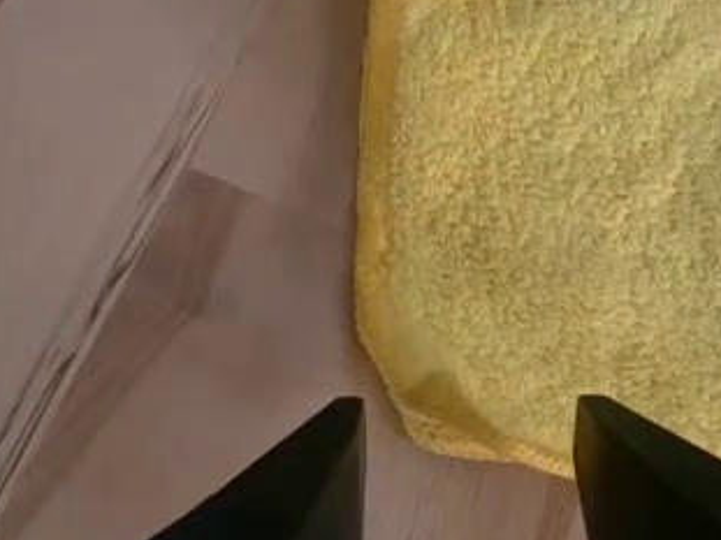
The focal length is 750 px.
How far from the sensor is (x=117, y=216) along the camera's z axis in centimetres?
12.9

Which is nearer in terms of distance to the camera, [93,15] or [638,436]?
[638,436]

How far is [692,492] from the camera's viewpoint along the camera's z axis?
0.233 feet

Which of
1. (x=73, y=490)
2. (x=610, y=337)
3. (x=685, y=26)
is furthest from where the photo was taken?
(x=685, y=26)

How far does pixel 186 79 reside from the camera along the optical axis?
5.50 inches

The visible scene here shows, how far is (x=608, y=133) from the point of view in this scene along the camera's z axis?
147mm

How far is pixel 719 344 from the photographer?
137 mm

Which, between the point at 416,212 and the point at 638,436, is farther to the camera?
the point at 416,212

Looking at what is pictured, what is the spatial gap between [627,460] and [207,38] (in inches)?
4.16

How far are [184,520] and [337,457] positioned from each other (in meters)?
0.020

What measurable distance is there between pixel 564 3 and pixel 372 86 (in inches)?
1.76

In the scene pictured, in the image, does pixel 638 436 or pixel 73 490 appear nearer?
pixel 638 436

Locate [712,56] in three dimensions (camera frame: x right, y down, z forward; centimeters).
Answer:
(7.4, -4.5, 15.5)

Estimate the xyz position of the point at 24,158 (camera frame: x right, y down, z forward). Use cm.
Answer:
(-5.6, -1.9, 13.0)

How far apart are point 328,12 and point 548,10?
0.145ft

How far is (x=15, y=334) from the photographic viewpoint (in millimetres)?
121

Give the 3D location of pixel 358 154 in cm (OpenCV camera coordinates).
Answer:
(0.0, -2.1, 14.1)

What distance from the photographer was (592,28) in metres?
0.152

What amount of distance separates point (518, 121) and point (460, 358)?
4.8 centimetres

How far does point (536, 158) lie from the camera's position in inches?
5.65

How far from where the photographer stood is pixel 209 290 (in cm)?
12.8

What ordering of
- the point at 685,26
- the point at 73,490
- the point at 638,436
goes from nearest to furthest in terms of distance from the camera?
1. the point at 638,436
2. the point at 73,490
3. the point at 685,26

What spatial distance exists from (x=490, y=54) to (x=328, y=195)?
44 millimetres
